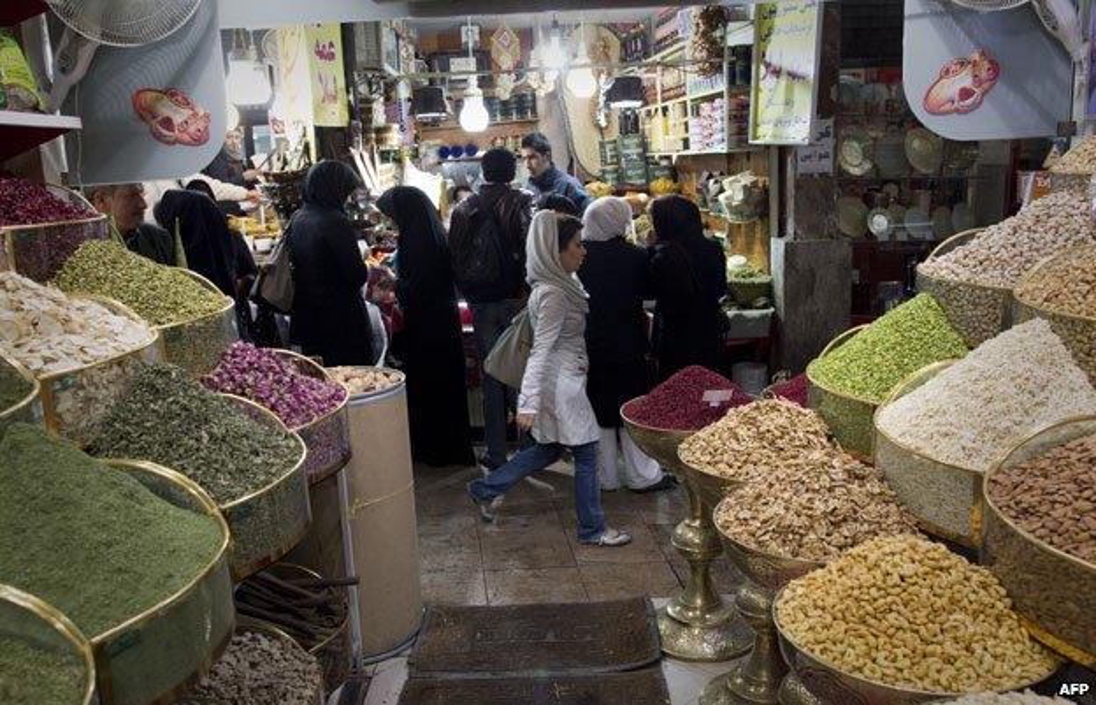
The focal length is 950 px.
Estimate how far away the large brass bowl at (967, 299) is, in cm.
281.2
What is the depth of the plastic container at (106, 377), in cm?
202.5
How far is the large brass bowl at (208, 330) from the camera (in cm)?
264.5
